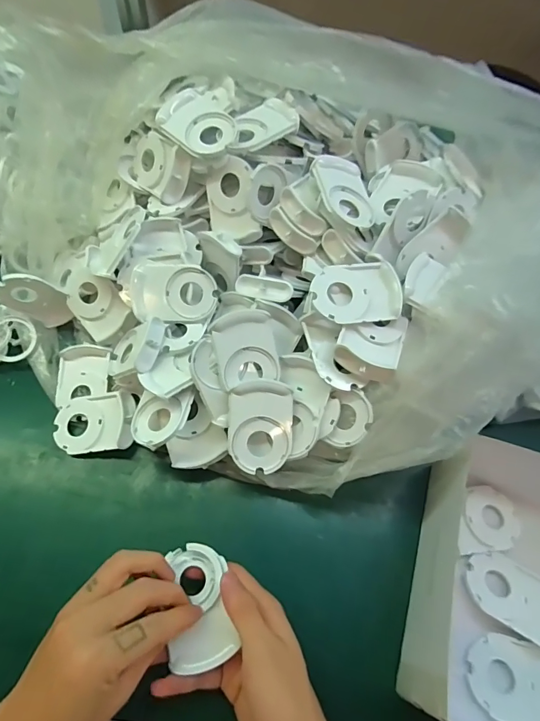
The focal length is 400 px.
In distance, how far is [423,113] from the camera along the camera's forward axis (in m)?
0.443

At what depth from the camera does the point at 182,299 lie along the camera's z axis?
0.410 meters

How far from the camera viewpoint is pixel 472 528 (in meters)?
0.383

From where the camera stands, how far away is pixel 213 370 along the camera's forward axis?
369 mm

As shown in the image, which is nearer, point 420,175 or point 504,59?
point 420,175

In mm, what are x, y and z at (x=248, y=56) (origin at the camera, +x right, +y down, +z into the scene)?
(-22, -319, 421)

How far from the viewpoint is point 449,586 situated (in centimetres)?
28.3

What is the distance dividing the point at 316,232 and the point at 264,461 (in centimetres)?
22.9

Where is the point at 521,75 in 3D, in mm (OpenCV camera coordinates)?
(927, -1050, 1482)

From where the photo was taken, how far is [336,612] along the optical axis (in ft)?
1.153

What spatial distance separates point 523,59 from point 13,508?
1.989m

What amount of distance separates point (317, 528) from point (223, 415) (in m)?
0.143

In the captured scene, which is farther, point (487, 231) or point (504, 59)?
point (504, 59)

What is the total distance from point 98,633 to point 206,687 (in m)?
0.109

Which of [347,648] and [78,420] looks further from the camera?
[78,420]

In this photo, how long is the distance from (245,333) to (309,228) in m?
0.129

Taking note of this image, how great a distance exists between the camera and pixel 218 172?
0.410m

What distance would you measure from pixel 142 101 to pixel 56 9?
1.855 meters

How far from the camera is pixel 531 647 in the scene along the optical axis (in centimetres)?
33.0

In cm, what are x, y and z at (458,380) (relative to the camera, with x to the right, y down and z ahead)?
(14.6, 1.5, 31.1)

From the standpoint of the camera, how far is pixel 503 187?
42.1cm

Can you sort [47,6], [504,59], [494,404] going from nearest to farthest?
[494,404] → [504,59] → [47,6]

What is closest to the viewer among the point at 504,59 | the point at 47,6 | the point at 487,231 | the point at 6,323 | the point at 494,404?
the point at 494,404
